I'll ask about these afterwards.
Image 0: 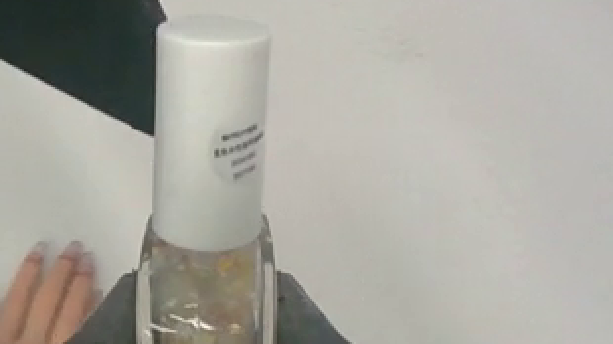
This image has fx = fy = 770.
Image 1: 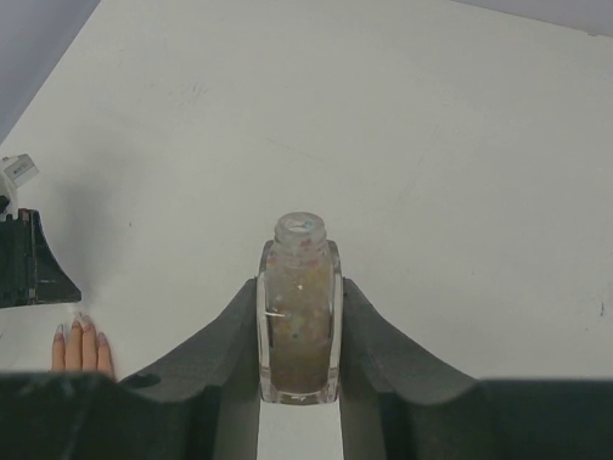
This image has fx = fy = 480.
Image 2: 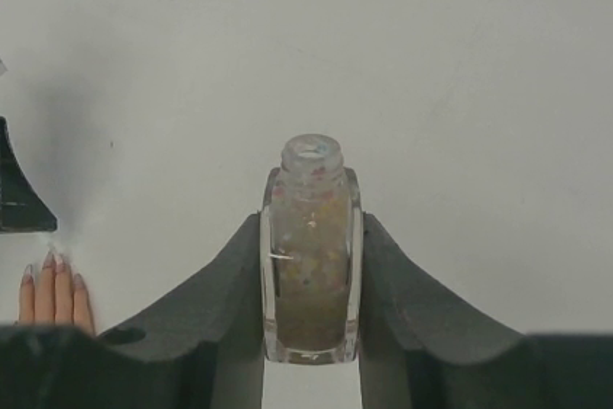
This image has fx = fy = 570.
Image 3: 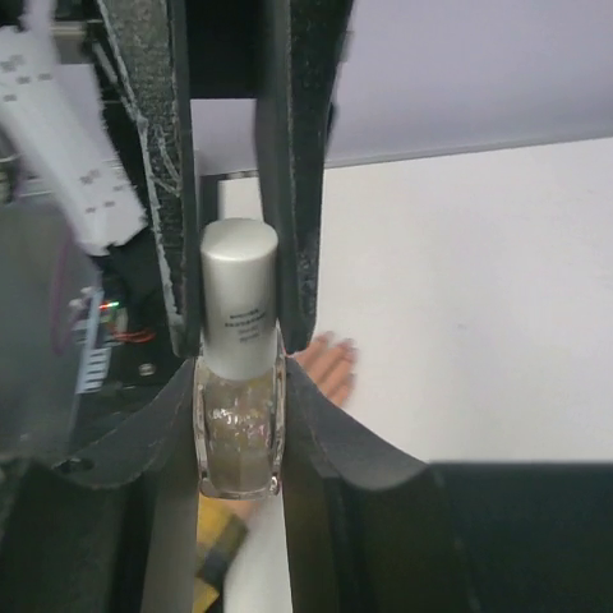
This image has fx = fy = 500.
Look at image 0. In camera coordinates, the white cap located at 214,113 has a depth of eleven centimetres.
